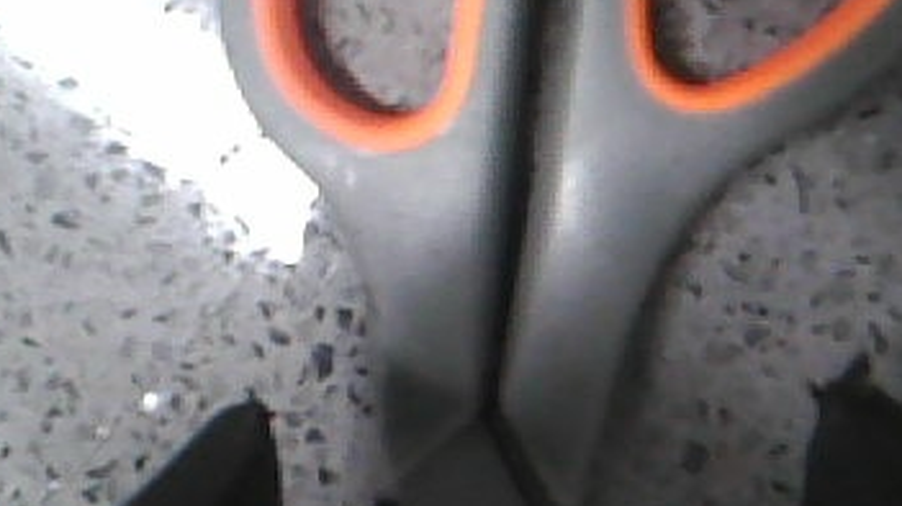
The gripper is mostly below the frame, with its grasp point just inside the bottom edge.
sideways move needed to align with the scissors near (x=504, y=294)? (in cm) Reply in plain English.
I need to move sideways to line up with the scissors near (x=504, y=294), and the move is 0.5cm left.

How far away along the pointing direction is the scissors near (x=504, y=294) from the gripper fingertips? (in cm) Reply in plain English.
The remaining forward travel before the fingers are even with the scissors near (x=504, y=294) is 2.1cm.

